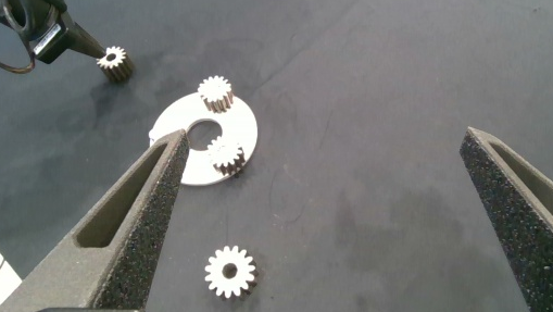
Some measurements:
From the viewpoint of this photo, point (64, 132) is 49.5 cm away.
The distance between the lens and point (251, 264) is 36.4 cm.
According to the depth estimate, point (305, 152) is 44.2 cm from the camera.
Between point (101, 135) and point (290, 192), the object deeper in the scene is point (101, 135).
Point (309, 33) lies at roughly 53.8 cm from the camera.
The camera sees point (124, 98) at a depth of 51.1 cm.
